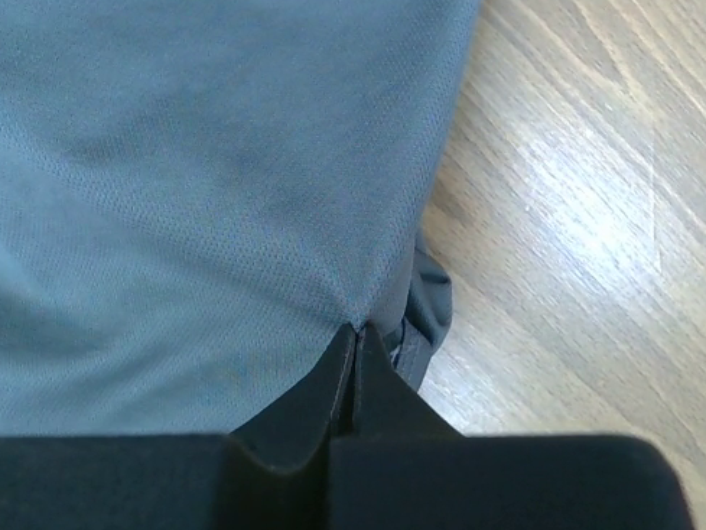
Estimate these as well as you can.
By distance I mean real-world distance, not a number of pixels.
the spot at (171, 410)–the spot at (130, 244) distance: 2.3 inches
the spot at (494, 292)–the spot at (75, 214) distance: 5.9 inches
the spot at (96, 163)–the spot at (514, 58) distance: 5.6 inches
